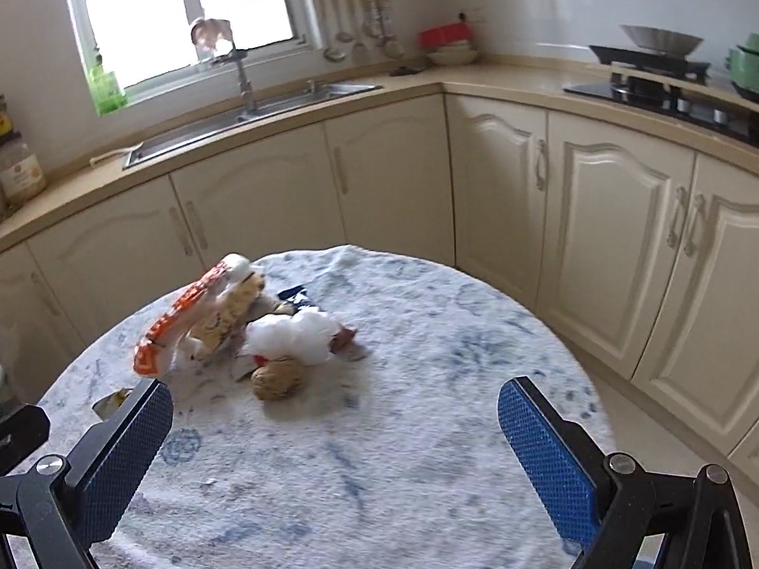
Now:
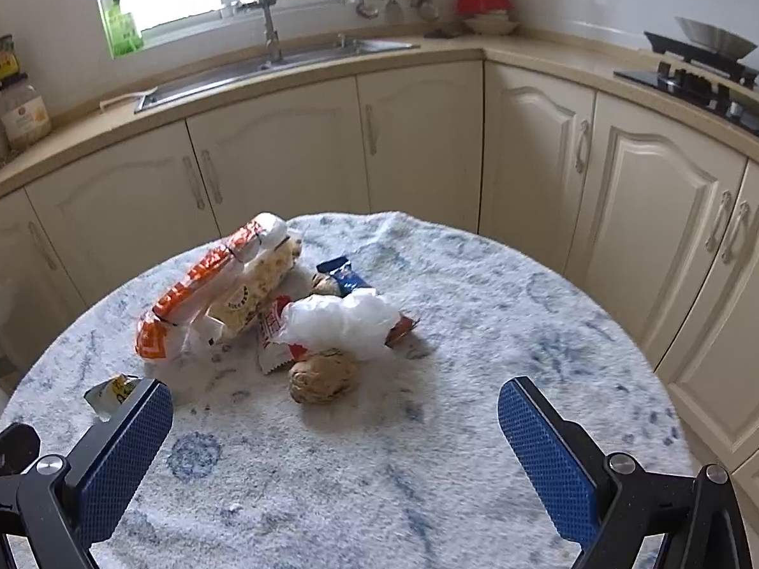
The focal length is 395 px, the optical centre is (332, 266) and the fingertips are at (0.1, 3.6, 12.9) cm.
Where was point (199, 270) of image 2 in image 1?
[181, 302]
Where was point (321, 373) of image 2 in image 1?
[275, 374]
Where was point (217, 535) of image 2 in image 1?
[197, 503]
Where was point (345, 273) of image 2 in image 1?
[300, 298]
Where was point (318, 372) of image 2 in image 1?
[273, 373]
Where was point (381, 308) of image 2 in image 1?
[319, 320]
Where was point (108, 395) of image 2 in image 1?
[112, 404]
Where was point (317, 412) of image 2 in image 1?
[275, 406]
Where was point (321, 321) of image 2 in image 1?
[273, 334]
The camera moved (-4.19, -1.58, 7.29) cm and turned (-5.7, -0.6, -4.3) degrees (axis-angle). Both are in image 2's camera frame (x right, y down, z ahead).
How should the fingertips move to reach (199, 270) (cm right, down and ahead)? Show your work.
In image 1: (181, 302)
Lens distortion: too large to triangulate
Depth ≈ 30.0 cm
Right of the camera ≈ -10.4 cm
Down from the camera ≈ 0.3 cm
From the fingertips = (right, down, depth) - fingertips = (-10.4, 0.3, 30.0) - (0.1, 3.6, 12.9) = (-10.5, -3.3, 17.1) cm
Between the fingers? no
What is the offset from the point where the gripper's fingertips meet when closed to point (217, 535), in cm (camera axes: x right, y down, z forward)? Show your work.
In image 1: (197, 503)
Lens distortion: too large to triangulate
Depth ≈ 18.6 cm
Right of the camera ≈ -6.8 cm
Down from the camera ≈ 15.8 cm
From the fingertips = (right, down, depth) - fingertips = (-6.8, 15.8, 18.6) - (0.1, 3.6, 12.9) = (-6.9, 12.2, 5.7) cm
Between the fingers? no
